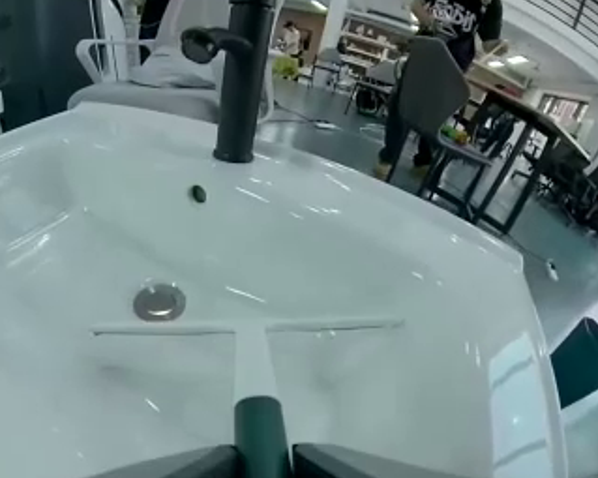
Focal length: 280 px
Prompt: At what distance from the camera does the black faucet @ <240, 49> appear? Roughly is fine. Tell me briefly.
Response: It's roughly 23 cm from the lens.

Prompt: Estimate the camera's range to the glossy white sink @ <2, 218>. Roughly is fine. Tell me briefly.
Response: Estimated at 24 cm.

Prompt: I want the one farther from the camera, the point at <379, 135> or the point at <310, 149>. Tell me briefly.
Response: The point at <379, 135> sits farther back.

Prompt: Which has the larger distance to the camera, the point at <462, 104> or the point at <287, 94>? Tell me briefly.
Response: Probably the point at <287, 94>.

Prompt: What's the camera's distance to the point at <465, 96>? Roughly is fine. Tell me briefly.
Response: It's about 106 cm away.

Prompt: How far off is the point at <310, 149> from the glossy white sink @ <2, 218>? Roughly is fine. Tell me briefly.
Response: Around 197 cm, point to point.

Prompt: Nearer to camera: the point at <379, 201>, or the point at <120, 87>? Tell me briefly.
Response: It looks like the point at <379, 201> is nearer.

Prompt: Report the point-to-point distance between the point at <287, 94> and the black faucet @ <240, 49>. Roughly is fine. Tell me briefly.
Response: Close to 404 cm.

